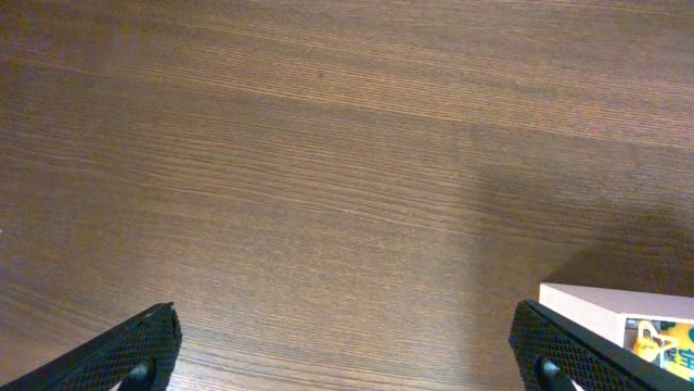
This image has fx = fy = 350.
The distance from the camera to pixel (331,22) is 353mm.
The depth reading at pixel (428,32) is 344mm.
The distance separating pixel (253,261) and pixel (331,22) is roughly 250mm.
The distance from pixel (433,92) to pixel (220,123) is 213mm.
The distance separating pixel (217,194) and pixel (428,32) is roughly 263mm.
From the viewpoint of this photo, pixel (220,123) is 355mm away.
